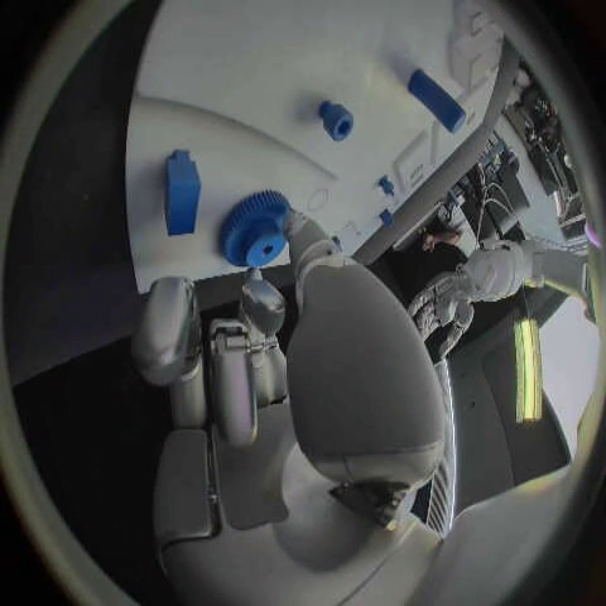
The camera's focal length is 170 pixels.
<question>Which is farther out, the surface at <219, 219> or the surface at <418, 152>?</question>
<answer>The surface at <418, 152></answer>
<question>What is the depth value of the blue block at <181, 192>? Give it in cm. Roughly is fine.</question>
<answer>5 centimetres</answer>
<question>The gear at <255, 230> — depth? Give it in cm. Roughly is fine.</question>
<answer>11 centimetres</answer>
<question>Give me the direct distance from the gear at <255, 230> to the surface at <259, 153>. Give it in cm. Roughly is fine.</question>
<answer>4 centimetres</answer>
<question>what is the distance from camera to the surface at <398, 190> minus the distance to the surface at <259, 153>
Give it in cm. Roughly is fine.</question>
<answer>14 centimetres</answer>
<question>Next, the distance between the surface at <219, 219> and the blue block at <181, 192>. Give it in cm. Roughly is fine.</question>
<answer>5 centimetres</answer>
<question>What distance separates the surface at <184, 225> from the surface at <190, 248>? Give it in cm. Roughly is fine.</question>
<answer>5 centimetres</answer>
